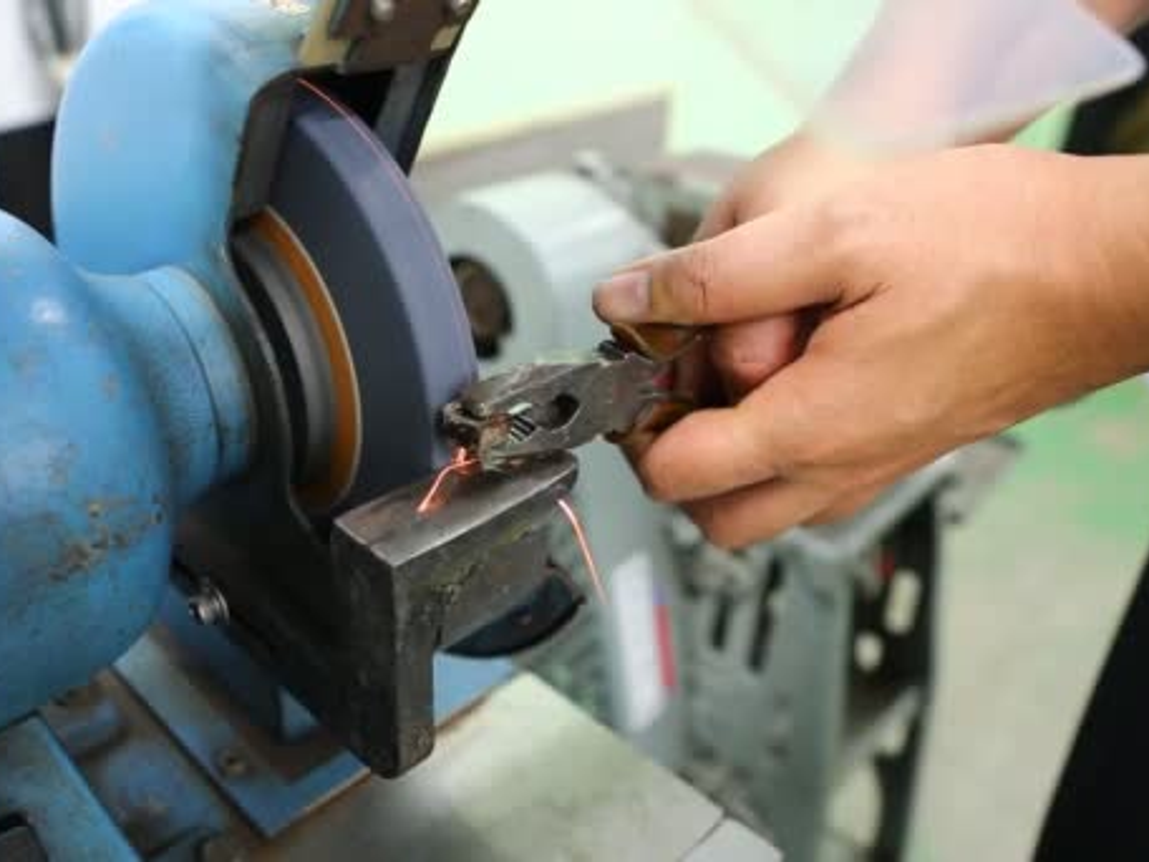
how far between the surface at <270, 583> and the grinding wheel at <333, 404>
Around 2.9 in
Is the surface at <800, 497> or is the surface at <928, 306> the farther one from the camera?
The surface at <800, 497>
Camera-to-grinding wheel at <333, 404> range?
Around 14.9 in
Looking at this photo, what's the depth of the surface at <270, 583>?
Around 16.2 in
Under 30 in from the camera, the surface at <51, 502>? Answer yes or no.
Yes
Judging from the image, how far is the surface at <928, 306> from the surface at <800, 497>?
Around 3.6 in
